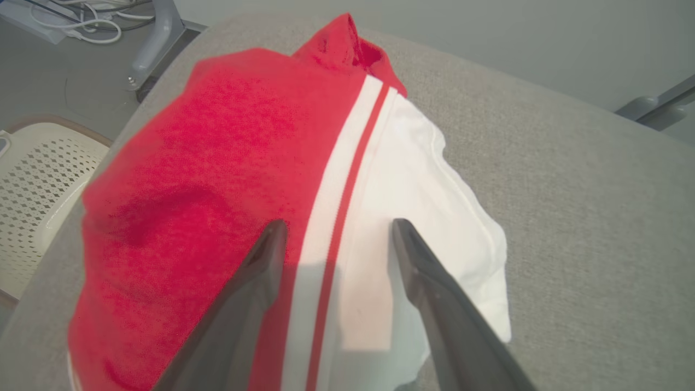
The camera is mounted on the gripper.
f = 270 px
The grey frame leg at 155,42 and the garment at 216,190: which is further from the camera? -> the grey frame leg
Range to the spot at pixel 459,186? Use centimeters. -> 13.3 centimeters
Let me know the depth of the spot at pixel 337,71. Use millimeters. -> 133 millimeters
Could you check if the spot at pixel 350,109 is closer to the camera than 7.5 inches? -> yep
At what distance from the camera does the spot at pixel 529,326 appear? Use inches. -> 5.5 inches
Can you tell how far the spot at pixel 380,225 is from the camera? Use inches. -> 4.2 inches
